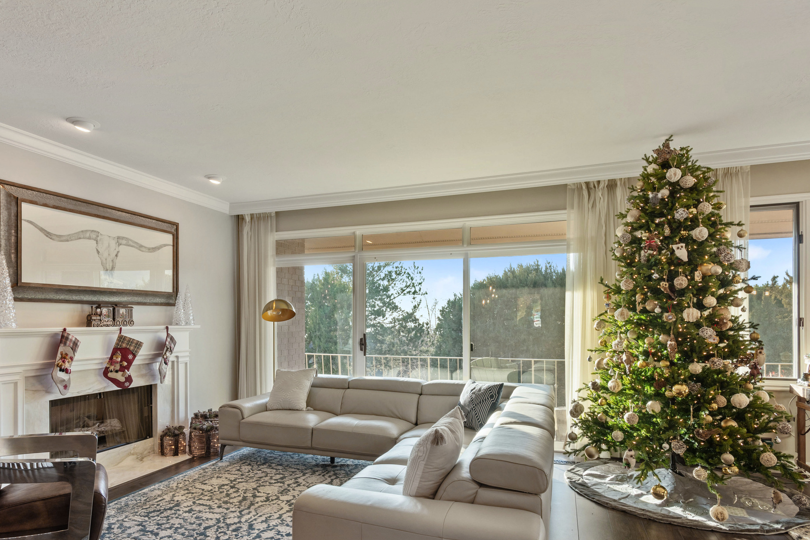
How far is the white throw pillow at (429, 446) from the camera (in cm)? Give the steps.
Opposite edges: (459, 407), (402, 494)
Actual span ≈ 44.7 cm
Span in pixels = sqrt((459 - 402)^2 + (494 - 407)^2) = 104 px
Focal length ≈ 490 px
Depth = focal length * actual span / span in pixels = 490 * 44.7 / 104 = 210.6 cm
